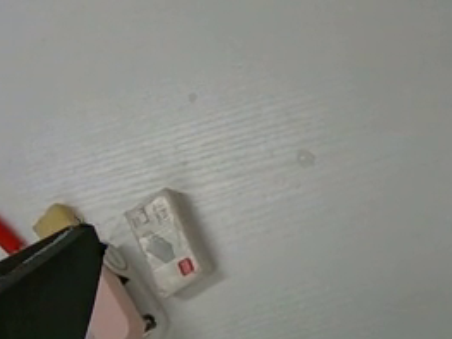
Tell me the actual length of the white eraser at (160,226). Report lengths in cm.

5.5 cm end to end.

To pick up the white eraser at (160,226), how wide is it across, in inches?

Around 1.2 in across.

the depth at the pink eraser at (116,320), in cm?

Roughly 35.9 cm.

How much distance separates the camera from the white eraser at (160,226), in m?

Maybe 0.384 m.

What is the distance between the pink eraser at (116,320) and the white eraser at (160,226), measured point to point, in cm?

Just about 5.7 cm.

